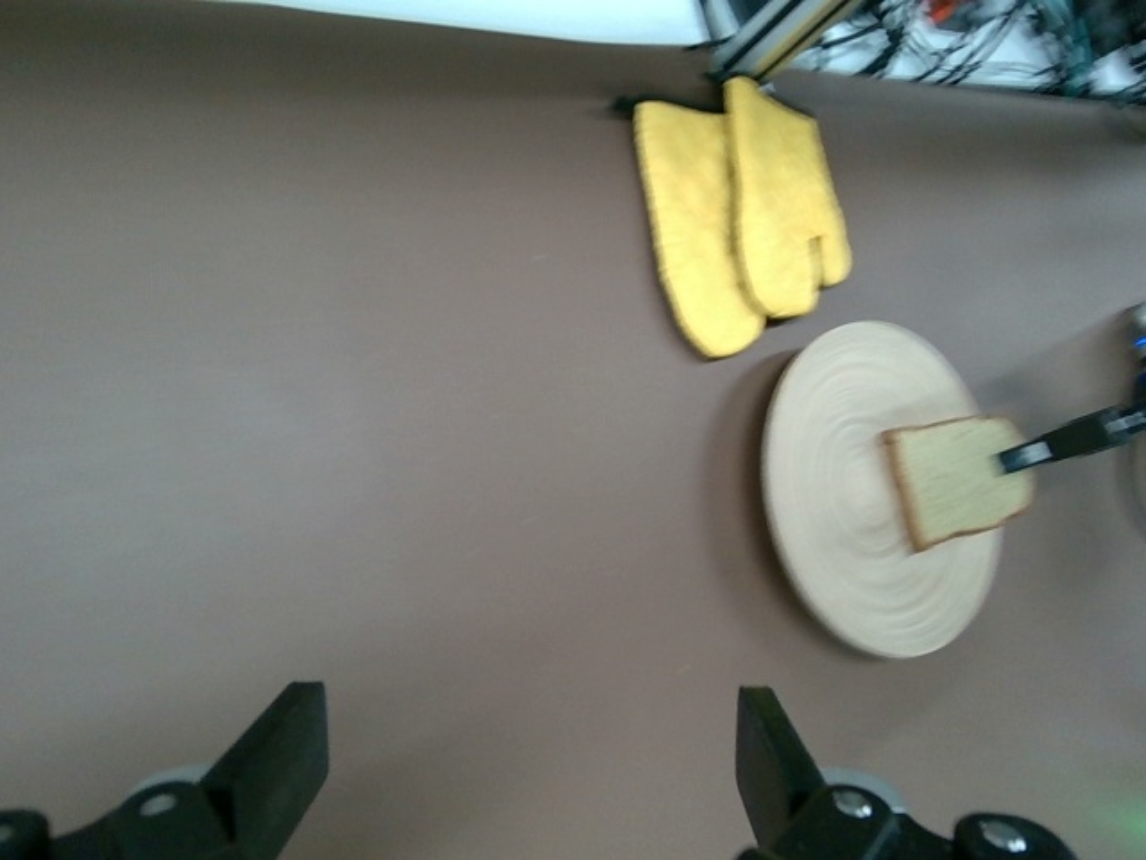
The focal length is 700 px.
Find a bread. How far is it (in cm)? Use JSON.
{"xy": [957, 491], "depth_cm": 66.3}
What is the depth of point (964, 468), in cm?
67.4
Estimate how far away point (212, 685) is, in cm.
36.9
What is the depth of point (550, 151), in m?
0.55
